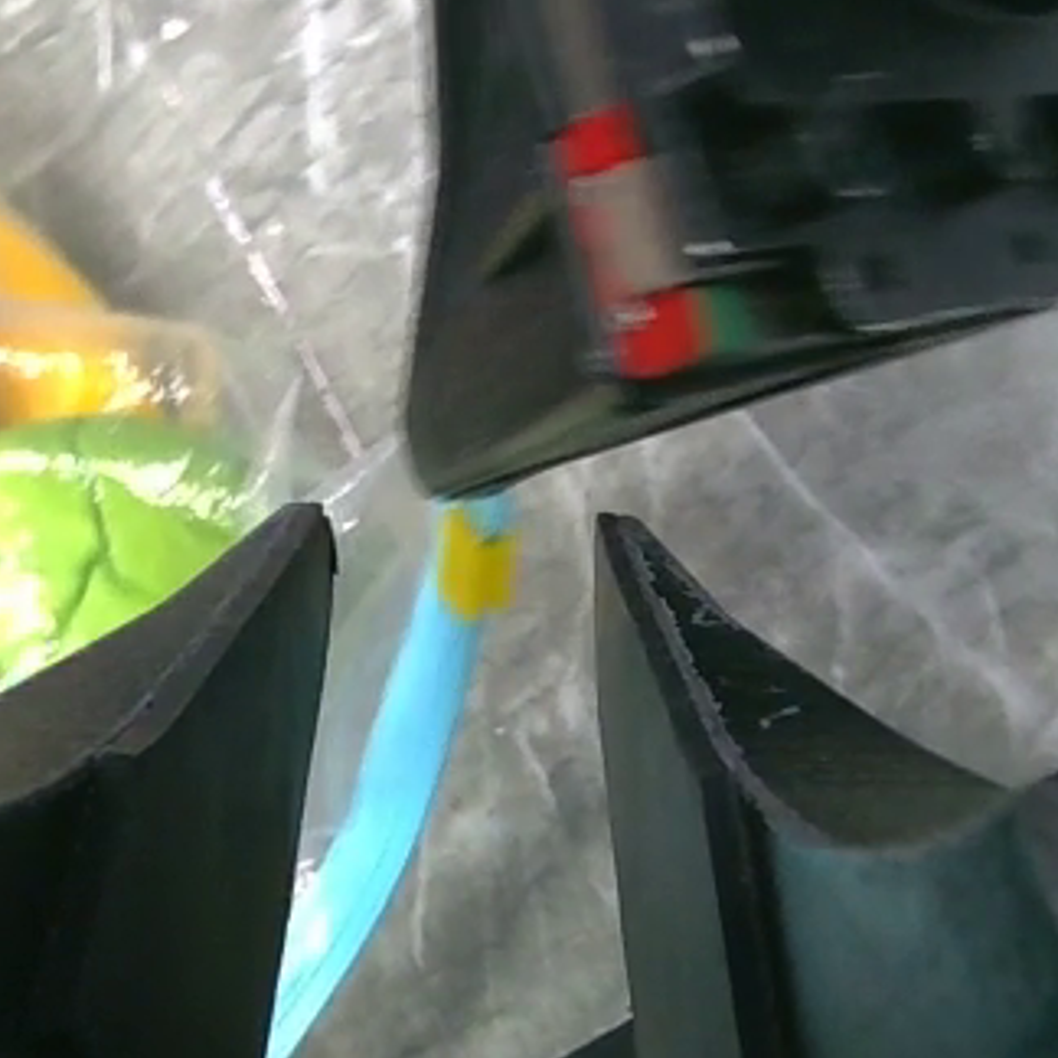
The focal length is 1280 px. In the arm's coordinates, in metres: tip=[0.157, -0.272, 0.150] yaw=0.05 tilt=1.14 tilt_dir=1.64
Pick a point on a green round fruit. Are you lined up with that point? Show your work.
Green round fruit: at (76, 524)
Spot straight below the gripper: (522, 625)
Error right in the image: about -0.070 m
Error up in the image: about 0.010 m
Image right, in the arm's axes = (cos(yaw), sin(yaw)) = (cos(0.05), sin(0.05)) = (0.999, 0.050)
Image up, in the arm's axes = (-sin(yaw), cos(yaw)) = (-0.050, 0.999)
Move = error right * image right + error up * image up = -0.070 * (0.999, 0.050) + 0.010 * (-0.050, 0.999) = (-0.070, 0.006) m
Goal = tip + move = (0.157, -0.272) + (-0.070, 0.006) = (0.087, -0.266) m
Length of the move = sqrt((-0.070)^2 + 0.006^2) = 0.070 m
Lined up (within 0.02 m)? 0.070 >= 0.02, so no
